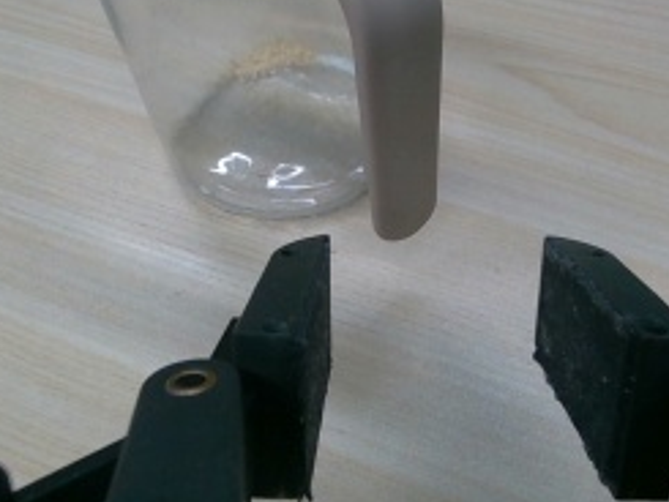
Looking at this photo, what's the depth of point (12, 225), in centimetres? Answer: about 19.2 centimetres
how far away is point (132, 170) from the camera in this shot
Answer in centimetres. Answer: about 20.1 centimetres
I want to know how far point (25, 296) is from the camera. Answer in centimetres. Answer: about 17.6 centimetres
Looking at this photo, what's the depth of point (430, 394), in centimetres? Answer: about 14.9 centimetres
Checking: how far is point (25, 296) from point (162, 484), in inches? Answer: about 5.6 inches
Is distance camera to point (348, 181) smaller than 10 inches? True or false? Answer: true
